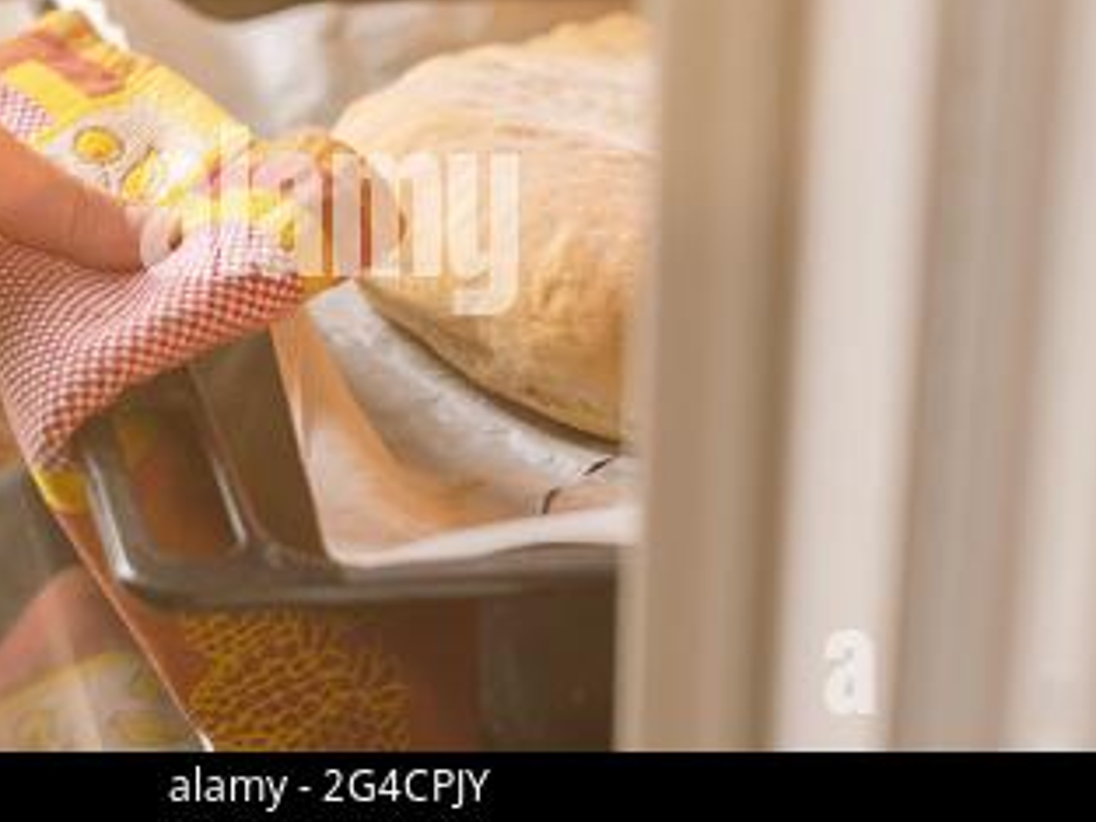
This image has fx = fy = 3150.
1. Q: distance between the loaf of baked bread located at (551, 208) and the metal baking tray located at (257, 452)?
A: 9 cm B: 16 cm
B
